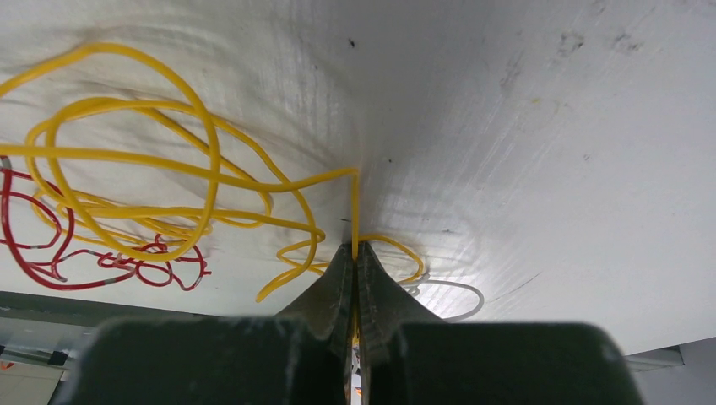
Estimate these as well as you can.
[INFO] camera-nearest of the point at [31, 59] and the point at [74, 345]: The point at [31, 59].
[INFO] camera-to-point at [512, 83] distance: 74 millimetres.
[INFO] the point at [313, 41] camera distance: 70 millimetres.
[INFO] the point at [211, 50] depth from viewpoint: 73 millimetres.
